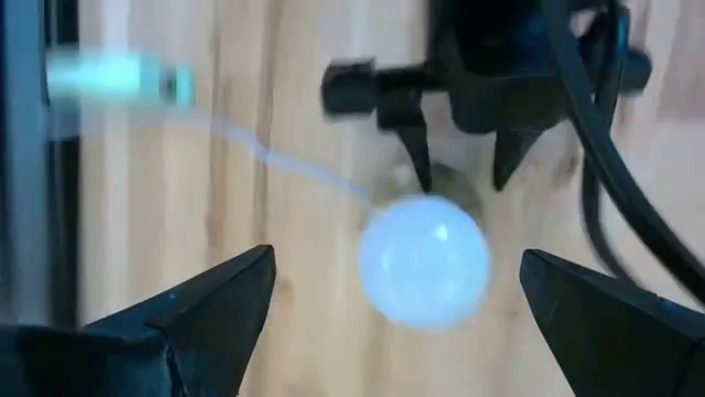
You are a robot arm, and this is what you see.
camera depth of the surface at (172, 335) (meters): 0.061
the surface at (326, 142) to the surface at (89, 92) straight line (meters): 0.194
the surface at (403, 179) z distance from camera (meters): 0.291
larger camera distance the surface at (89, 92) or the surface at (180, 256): surface at (180, 256)
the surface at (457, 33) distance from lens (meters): 0.174
